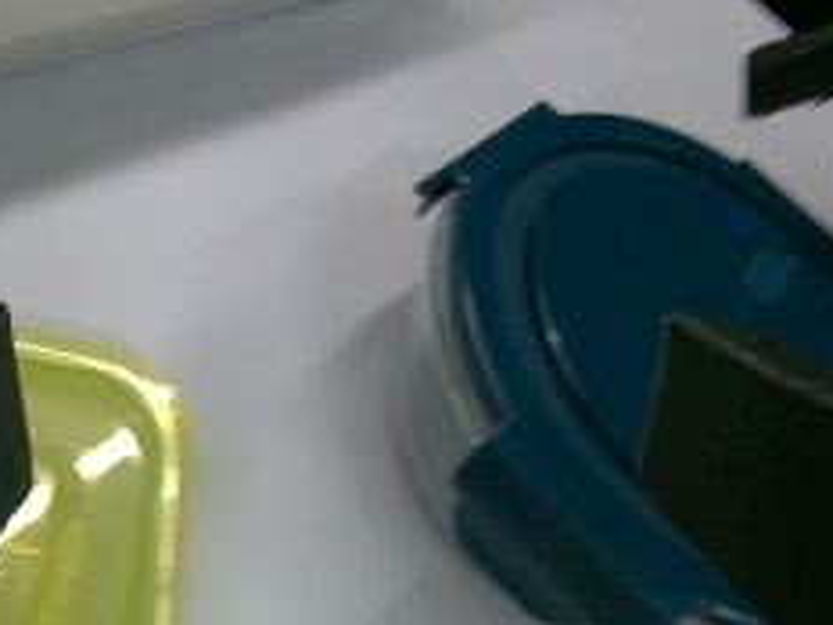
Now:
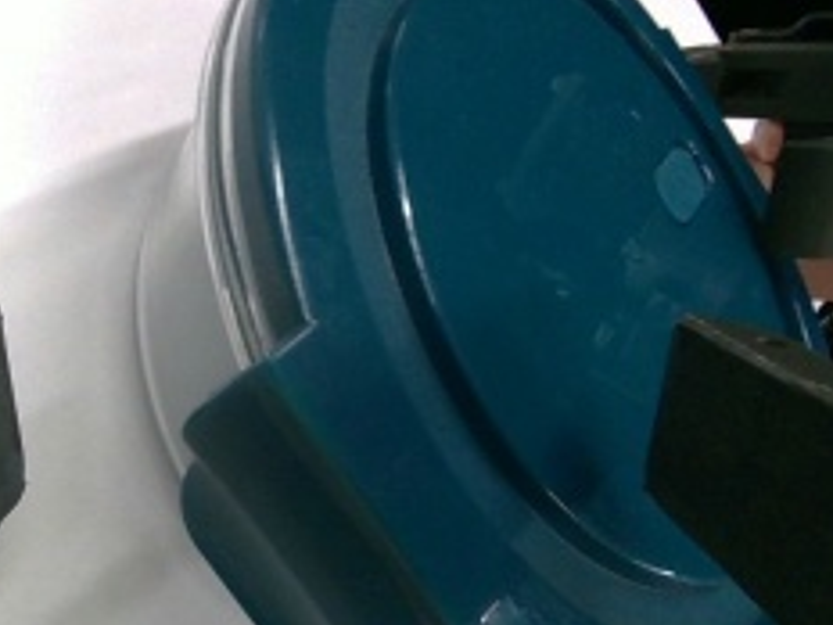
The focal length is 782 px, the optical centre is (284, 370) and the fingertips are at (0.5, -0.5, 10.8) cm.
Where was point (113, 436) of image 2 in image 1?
[392, 503]
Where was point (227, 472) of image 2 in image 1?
[481, 501]
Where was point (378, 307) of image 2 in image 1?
[548, 404]
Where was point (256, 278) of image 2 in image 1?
[475, 390]
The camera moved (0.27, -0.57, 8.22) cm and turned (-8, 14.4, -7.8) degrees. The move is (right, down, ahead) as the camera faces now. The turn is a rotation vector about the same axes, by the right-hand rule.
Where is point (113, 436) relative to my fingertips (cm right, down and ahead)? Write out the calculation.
Match in image 1: (392, 503)
Lens distortion: small
Corrected for the turn = (392, 503) rotated by (8, -14.4, 7.8) degrees = (183, 392)
Disparity in x = 183 - 113 = 70 px
Pixels from centre = 183 - 284 = -101 px
Depth = (focal length * move right - pixels from centre * move ahead) / disparity = (782 * 0.27 - (-101) * 8.22) / 70 = (211.14 - (-830.22)) / 70 = 1041.36 / 70 = 14.9 cm
Right of the camera = (x - centre x) * depth / focal length = (113 - 284) * 14.9 / 782 = -3.3 cm
Down from the camera = (y - centre y) * depth / focal length = (436 - 370) * 14.9 / 782 = 1.3 cm
From the fingertips = (right, down, depth) - fingertips = (-3.3, 1.3, 14.9) - (0.5, -0.5, 10.8) = (-3.8, 1.8, 4.1) cm
Would the fingertips close on that exact spot? no
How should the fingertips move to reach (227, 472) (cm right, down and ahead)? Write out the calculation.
Match in image 1: (481, 501)
Lens distortion: small
Corrected for the turn = (481, 501) rotated by (8, -14.4, 7.8) degrees = (268, 400)
Disparity in y = 400 - 472 = -72 px
Pixels from centre = 400 - 370 = 30 px
Depth = (focal length * move down - pixels from centre * move ahead) / disparity = (782 * (-0.57) - 30 * 8.22) / (-72) = (-445.74 - 246.6) / (-72) = -692.34 / (-72) = 9.6 cm
Right of the camera = (x - centre x) * depth / focal length = (227 - 284) * 9.6 / 782 = -0.7 cm
Down from the camera = (y - centre y) * depth / focal length = (472 - 370) * 9.6 / 782 = 1.3 cm
From the fingertips = (right, down, depth) - fingertips = (-0.7, 1.3, 9.6) - (0.5, -0.5, 10.8) = (-1.2, 1.8, -1.2) cm
Would the fingertips close on that exact spot? maybe
